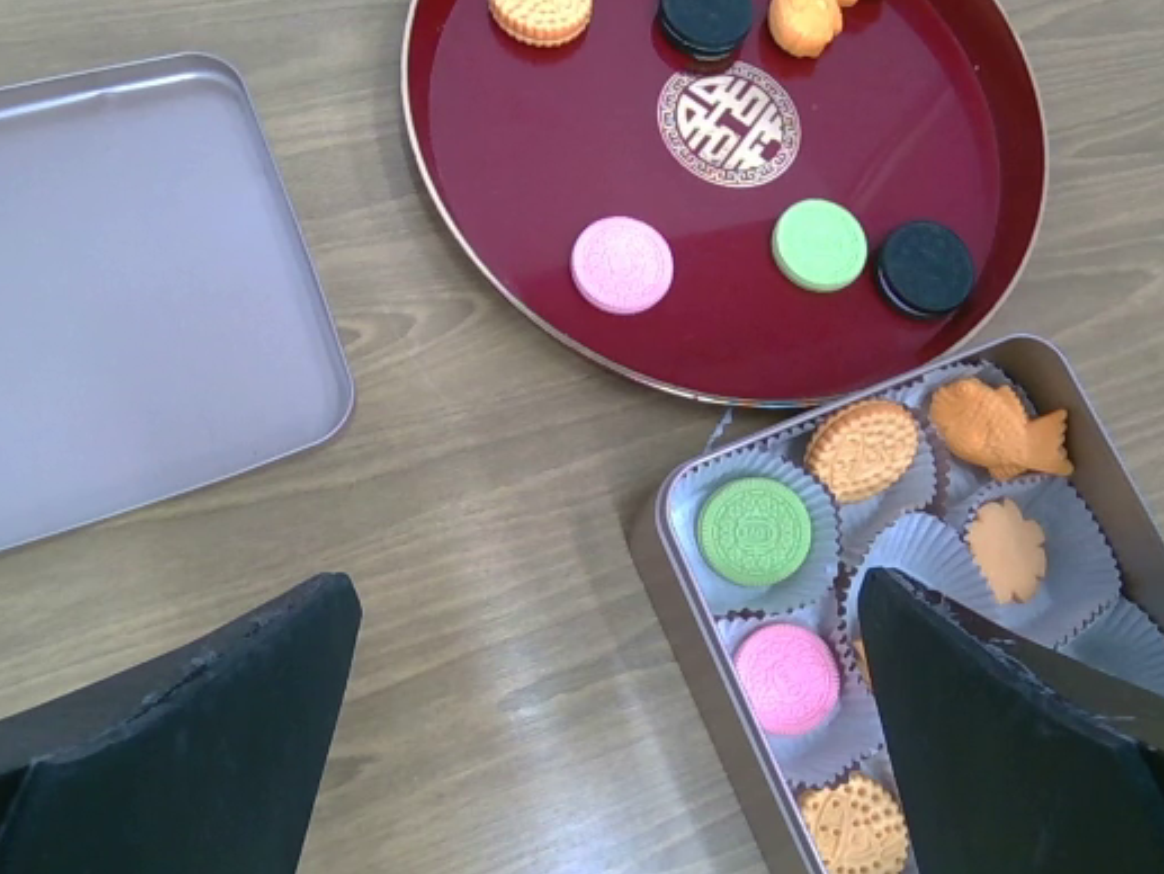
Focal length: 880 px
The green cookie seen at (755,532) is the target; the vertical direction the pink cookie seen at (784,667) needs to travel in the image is up.
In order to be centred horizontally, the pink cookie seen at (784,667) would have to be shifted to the left.
